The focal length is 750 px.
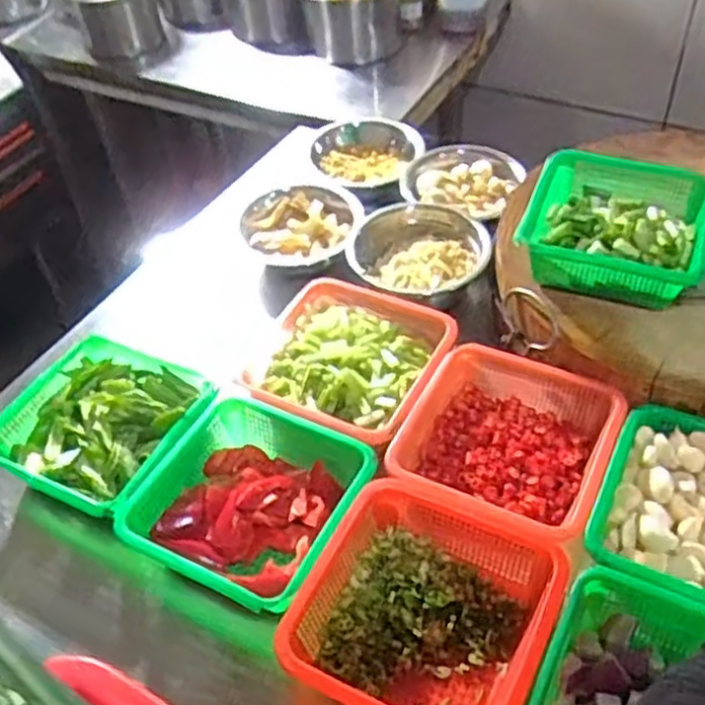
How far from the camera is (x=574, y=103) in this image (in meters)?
1.439

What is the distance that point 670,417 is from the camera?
63.9cm

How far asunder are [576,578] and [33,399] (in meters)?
0.522

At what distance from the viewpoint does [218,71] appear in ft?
4.344

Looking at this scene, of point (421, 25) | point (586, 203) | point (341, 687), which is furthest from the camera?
point (421, 25)

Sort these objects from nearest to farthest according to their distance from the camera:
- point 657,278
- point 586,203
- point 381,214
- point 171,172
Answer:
point 657,278, point 586,203, point 381,214, point 171,172

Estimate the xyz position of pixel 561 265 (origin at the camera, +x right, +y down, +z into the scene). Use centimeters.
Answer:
(19.2, -8.0, 68.6)

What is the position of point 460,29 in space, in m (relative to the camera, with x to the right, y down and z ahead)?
(0.182, -0.541, 1.285)

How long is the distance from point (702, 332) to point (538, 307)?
0.495 feet

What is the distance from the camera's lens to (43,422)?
0.731 metres

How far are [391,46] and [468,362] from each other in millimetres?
761

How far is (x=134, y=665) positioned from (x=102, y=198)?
4.202 ft

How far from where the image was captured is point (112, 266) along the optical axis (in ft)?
5.859

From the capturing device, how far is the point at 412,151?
995 mm

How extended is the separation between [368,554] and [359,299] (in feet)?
0.932

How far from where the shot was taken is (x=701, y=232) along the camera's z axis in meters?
0.702

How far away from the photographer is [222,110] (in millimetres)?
1238

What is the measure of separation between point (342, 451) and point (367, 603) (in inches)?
5.44

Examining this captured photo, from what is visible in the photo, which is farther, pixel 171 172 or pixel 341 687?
pixel 171 172

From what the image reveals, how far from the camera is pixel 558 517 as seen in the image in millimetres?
634

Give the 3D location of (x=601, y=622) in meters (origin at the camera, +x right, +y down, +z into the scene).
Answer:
(0.196, 0.212, 0.570)

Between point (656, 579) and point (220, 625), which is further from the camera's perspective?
point (220, 625)
